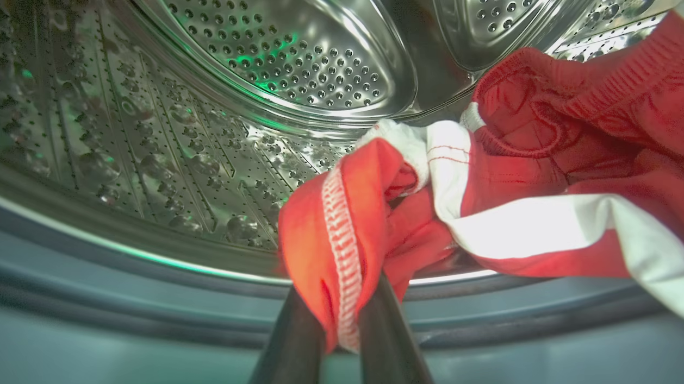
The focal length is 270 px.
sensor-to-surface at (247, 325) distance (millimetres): 114
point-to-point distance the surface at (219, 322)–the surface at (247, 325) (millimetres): 12
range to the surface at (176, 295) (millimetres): 115
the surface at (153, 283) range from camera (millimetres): 114
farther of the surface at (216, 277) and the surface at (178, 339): surface at (216, 277)
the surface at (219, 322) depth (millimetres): 113
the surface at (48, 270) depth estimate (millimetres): 96
